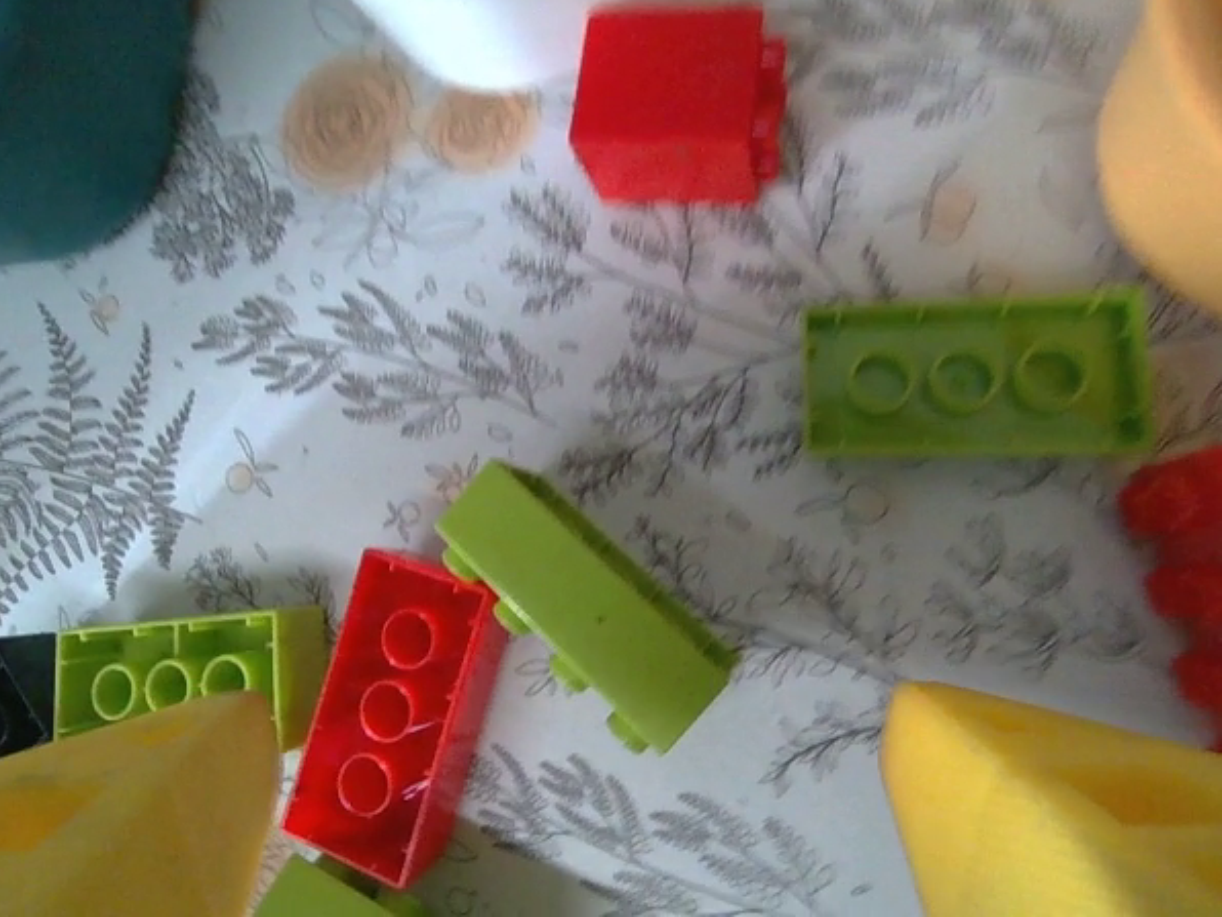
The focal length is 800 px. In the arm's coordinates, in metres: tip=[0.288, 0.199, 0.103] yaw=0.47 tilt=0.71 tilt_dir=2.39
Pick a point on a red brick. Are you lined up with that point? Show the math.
Red brick: pixel (394, 712)
Going straight down, the gripper lands at: (667, 681)
Gap right in the image ≈ -0.062 m
Gap up in the image ≈ -0.008 m
Image right, in the arm's axes = (cos(yaw), sin(yaw)) = (cos(0.47), sin(0.47)) = (0.892, 0.453)
Image up, in the arm's axes = (-sin(yaw), cos(yaw)) = (-0.453, 0.892)
Move = gap right × image right + gap up × image up = -0.062 × (0.892, 0.453) + (-0.008) × (-0.453, 0.892) = (-0.052, -0.035) m
Target = tip + move = (0.288, 0.199) + (-0.052, -0.035) = (0.236, 0.164) m
Distance to move = √((-0.052)² + (-0.035)²) = 0.063 m
Lined up (within 0.02 m)? 0.063 ≥ 0.02, so no
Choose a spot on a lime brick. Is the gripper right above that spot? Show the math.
Lime brick: pixel (587, 606)
Going straight down, the gripper lands at: (667, 681)
Gap right in the image ≈ -0.015 m
Gap up in the image ≈ 0.014 m
Image right, in the arm's axes = (cos(yaw), sin(yaw)) = (cos(0.47), sin(0.47)) = (0.892, 0.453)
Image up, in the arm's axes = (-sin(yaw), cos(yaw)) = (-0.453, 0.892)
Move = gap right × image right + gap up × image up = -0.015 × (0.892, 0.453) + 0.014 × (-0.453, 0.892) = (-0.020, 0.006) m
Target = tip + move = (0.288, 0.199) + (-0.020, 0.006) = (0.268, 0.205) m
Distance to move = √((-0.020)² + 0.006²) = 0.021 m
Lined up (within 0.02 m)? 0.021 ≥ 0.02, so no
